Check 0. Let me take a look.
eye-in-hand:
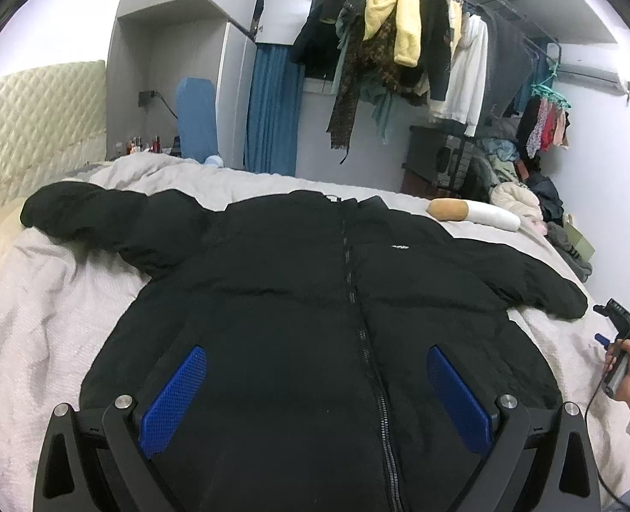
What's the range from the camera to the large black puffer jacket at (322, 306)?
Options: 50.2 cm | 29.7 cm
29.7 cm
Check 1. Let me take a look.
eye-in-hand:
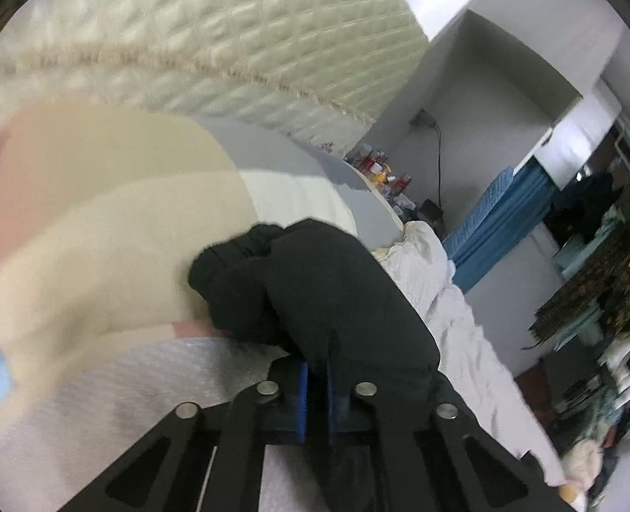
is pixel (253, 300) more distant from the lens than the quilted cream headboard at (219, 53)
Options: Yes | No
No
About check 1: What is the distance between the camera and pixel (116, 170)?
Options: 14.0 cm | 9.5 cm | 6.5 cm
14.0 cm
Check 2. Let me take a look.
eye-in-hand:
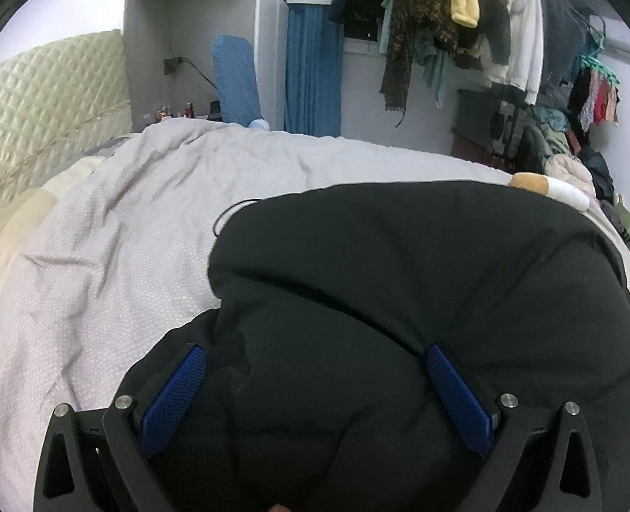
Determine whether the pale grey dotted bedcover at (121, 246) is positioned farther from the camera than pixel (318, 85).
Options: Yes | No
No
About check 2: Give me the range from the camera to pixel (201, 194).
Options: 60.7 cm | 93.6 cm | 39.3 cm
39.3 cm
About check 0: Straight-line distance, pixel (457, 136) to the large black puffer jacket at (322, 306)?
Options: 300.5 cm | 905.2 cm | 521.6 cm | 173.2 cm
173.2 cm
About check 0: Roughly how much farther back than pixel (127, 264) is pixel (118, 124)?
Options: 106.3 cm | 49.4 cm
49.4 cm
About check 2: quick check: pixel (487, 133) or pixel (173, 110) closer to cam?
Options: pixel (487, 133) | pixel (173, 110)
pixel (173, 110)
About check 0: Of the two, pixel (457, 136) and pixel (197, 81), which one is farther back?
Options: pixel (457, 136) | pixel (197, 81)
pixel (457, 136)
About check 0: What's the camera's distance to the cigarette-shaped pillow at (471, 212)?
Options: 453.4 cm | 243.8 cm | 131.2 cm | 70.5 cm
70.5 cm
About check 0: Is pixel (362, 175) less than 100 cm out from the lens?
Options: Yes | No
No
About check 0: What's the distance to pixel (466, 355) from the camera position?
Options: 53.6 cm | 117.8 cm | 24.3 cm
24.3 cm
